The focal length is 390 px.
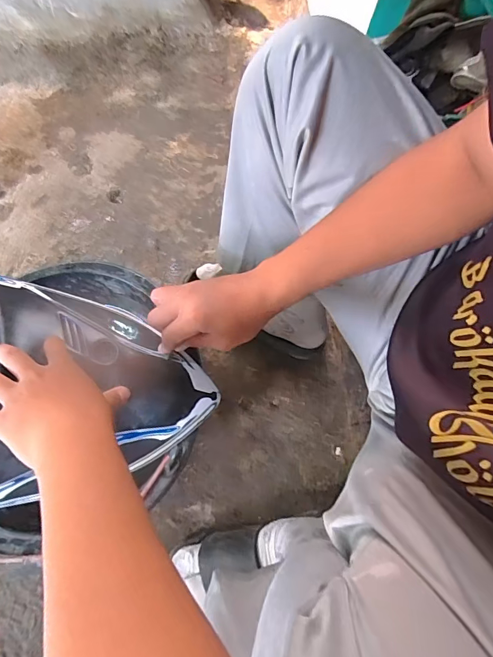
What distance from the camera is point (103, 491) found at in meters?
0.244

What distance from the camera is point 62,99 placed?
95.0 cm

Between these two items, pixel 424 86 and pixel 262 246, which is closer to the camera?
pixel 262 246

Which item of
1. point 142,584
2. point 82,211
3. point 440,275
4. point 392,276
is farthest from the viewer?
point 82,211

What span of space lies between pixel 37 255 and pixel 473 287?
2.609 feet

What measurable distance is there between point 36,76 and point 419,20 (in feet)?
3.354

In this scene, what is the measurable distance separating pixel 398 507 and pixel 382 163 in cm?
30.0

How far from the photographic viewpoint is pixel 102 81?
0.977 metres

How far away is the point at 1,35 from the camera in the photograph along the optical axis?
3.289 ft

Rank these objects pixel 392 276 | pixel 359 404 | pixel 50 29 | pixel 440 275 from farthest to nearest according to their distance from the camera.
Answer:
pixel 50 29
pixel 359 404
pixel 392 276
pixel 440 275

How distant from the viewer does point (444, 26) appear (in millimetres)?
675

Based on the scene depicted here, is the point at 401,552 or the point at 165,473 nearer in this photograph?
the point at 401,552

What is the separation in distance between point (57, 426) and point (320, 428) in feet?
1.691

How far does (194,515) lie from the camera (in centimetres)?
66.1

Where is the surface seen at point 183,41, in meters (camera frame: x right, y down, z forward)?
(-0.194, -0.887, 1.032)

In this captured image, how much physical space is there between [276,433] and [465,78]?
2.328 ft

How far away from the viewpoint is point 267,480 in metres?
0.691

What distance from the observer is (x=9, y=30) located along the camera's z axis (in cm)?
99.7

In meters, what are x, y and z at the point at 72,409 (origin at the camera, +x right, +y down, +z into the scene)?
(-0.139, 0.059, 0.299)

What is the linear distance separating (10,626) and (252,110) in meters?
0.775

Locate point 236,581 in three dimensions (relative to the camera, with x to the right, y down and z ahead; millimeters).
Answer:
(-20, 255, 468)

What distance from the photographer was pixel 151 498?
0.422m

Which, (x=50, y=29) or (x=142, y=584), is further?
(x=50, y=29)
